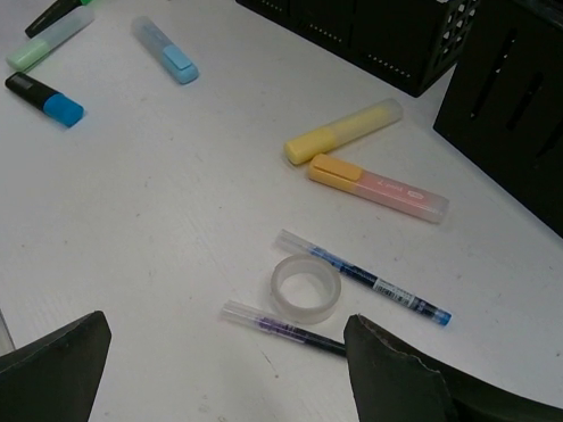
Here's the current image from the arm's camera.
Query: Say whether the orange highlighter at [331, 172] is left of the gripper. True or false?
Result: false
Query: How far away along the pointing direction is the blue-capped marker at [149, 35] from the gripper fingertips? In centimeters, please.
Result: 42.7
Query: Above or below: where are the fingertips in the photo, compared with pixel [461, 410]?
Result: above
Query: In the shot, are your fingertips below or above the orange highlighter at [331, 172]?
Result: below
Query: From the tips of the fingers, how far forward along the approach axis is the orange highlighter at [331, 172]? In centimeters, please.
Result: 22.1
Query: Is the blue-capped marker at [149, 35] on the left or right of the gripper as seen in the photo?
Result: left
